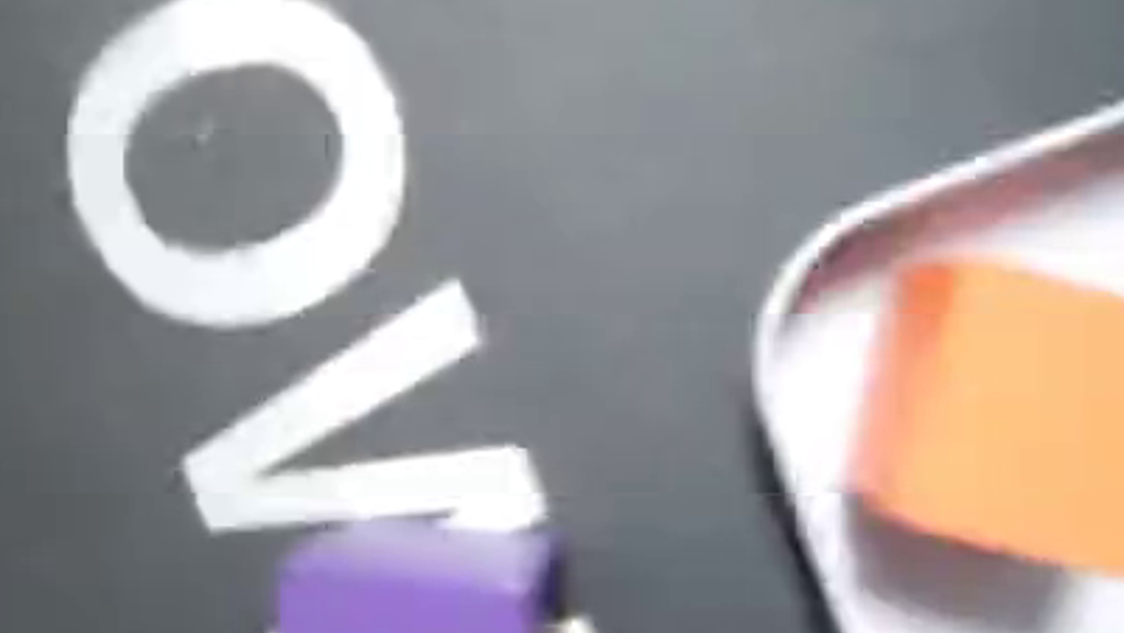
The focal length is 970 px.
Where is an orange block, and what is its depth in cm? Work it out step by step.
Location: (1032, 404)
Endpoints: (995, 547), (1065, 285)
Size in the image = sqrt((1065 - 995)^2 + (547 - 285)^2) = 271 px
Physical size: about 2.3 cm
Distance = focal length * physical size / size in the image = 970 * 2.3 / 271 = 8.2 cm
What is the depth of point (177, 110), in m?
0.11
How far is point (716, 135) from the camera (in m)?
0.11
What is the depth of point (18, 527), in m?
0.12
